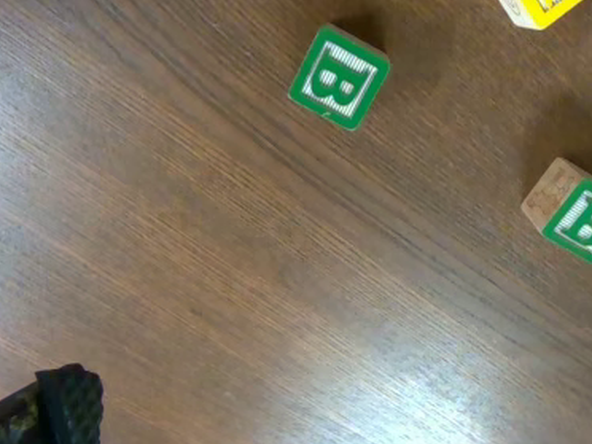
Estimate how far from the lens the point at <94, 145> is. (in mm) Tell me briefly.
250 millimetres, roughly.
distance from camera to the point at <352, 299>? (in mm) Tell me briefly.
The point at <352, 299> sits about 267 millimetres away.
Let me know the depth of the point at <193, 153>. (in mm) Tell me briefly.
About 246 millimetres.
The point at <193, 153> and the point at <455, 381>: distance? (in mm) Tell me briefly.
Around 184 millimetres, point to point.
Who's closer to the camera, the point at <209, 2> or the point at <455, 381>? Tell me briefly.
That would be the point at <209, 2>.
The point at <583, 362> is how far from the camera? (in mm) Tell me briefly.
Looks like 266 millimetres.
